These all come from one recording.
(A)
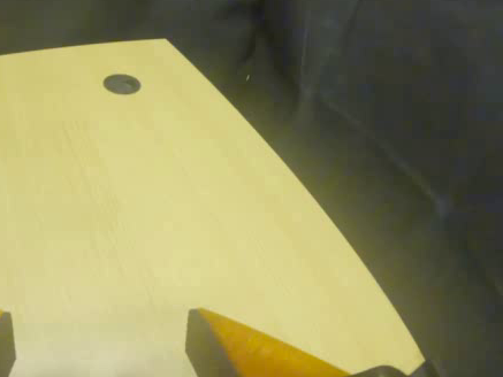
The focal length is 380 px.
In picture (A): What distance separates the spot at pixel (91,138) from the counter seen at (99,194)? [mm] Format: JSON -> {"answer_mm": 95}
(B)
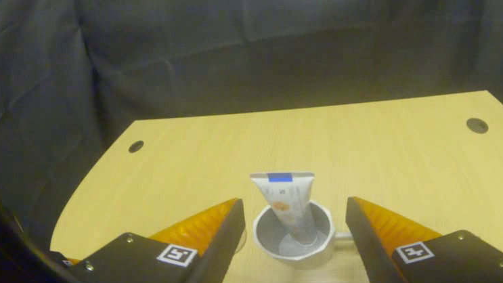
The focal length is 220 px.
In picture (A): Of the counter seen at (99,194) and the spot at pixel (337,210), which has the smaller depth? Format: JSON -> {"answer": "counter seen at (99,194)"}
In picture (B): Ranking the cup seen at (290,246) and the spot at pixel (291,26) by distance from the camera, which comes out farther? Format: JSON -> {"answer": "spot at pixel (291,26)"}
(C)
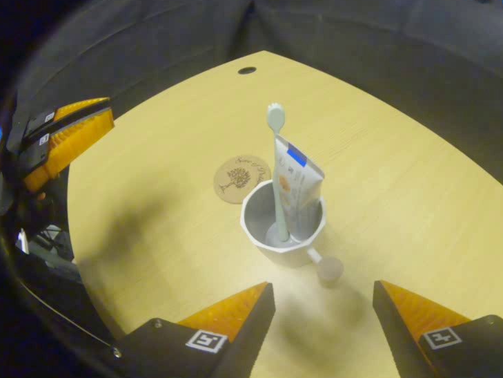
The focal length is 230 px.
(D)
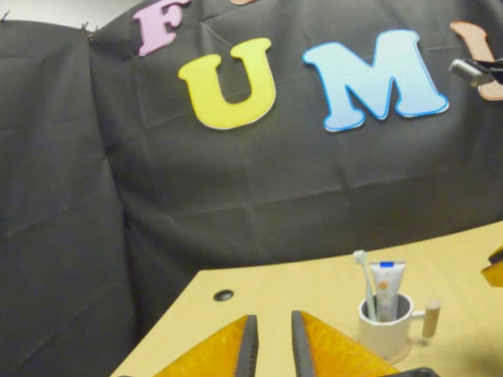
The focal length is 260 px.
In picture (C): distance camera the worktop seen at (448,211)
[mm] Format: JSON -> {"answer_mm": 231}
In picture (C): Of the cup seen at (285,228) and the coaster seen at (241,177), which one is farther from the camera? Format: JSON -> {"answer": "coaster"}
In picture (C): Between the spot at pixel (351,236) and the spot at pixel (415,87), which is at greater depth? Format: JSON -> {"answer": "spot at pixel (415,87)"}
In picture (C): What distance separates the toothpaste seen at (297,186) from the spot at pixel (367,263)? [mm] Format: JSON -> {"answer_mm": 171}
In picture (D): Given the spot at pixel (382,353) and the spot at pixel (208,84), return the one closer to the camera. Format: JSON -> {"answer": "spot at pixel (382,353)"}
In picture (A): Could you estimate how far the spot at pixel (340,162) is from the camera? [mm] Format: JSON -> {"answer_mm": 601}
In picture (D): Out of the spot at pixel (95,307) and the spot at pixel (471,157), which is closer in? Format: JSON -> {"answer": "spot at pixel (471,157)"}
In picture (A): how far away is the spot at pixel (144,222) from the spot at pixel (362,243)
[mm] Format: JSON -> {"answer_mm": 418}
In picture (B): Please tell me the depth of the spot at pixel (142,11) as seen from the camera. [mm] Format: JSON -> {"answer_mm": 499}
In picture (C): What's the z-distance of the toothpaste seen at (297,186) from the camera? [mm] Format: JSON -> {"answer_mm": 155}
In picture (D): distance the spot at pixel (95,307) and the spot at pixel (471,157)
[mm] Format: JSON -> {"answer_mm": 1349}
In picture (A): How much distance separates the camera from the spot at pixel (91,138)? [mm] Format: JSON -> {"answer_mm": 392}
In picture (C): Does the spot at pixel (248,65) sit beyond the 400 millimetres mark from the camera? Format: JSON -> {"answer": true}
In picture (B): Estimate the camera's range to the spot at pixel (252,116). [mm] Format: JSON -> {"answer_mm": 537}
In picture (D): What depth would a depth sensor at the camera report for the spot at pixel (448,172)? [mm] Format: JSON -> {"answer_mm": 588}
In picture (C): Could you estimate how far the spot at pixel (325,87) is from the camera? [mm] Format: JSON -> {"answer_mm": 467}
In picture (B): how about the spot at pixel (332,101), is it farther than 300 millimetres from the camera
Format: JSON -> {"answer": true}
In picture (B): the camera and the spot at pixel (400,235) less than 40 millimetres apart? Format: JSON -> {"answer": false}
